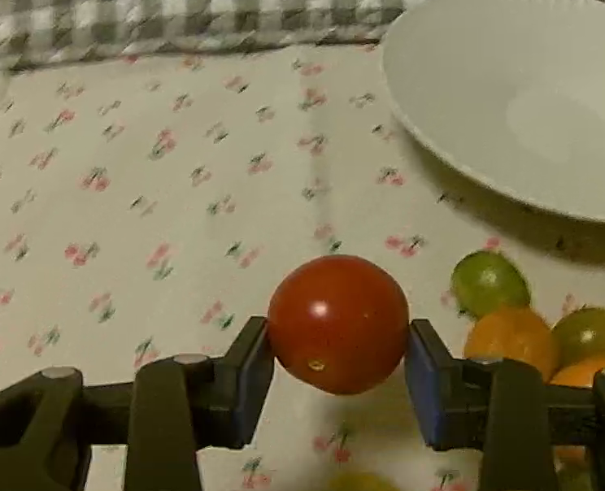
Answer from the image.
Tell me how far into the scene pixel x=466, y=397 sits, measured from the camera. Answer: 0.108 m
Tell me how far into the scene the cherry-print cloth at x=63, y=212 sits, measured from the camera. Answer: 0.290 m
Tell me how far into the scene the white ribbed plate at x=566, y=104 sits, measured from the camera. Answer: 0.336 m
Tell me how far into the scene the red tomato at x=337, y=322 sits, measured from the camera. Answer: 0.138 m
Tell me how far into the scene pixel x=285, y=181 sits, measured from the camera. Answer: 0.298 m
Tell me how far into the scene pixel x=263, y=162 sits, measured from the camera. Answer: 0.308 m
